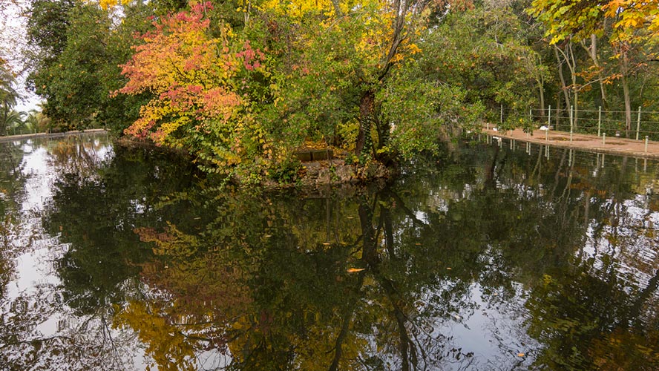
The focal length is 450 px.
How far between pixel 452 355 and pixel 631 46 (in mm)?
21332

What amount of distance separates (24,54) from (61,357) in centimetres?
2397

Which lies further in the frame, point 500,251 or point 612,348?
point 500,251

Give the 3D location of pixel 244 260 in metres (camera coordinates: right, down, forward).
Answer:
(-1.24, 1.10, 6.54)

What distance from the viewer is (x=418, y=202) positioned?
9.90 metres

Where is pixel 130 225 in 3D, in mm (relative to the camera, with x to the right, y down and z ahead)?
(-3967, 805, 8891)

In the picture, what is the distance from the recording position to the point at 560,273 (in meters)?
5.66

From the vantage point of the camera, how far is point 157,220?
30.3 ft

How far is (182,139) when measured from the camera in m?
13.4

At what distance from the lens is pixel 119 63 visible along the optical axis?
62.1 ft

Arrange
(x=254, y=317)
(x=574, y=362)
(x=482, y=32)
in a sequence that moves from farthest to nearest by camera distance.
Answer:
1. (x=482, y=32)
2. (x=254, y=317)
3. (x=574, y=362)

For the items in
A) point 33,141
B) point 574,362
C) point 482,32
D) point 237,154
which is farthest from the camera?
point 33,141

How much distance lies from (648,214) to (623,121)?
14130 mm

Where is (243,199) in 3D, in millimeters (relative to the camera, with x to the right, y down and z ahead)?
(-2148, 341, 11094)

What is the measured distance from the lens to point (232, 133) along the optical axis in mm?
11180

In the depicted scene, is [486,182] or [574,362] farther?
[486,182]

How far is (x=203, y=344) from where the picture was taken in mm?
4387

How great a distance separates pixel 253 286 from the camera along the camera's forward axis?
5652 millimetres

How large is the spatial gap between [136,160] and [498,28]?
61.4ft

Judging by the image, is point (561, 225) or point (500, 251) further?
point (561, 225)

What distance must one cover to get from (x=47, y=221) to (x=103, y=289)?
4879mm

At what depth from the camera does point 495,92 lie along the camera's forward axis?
14648 millimetres

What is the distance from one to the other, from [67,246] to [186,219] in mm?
2247
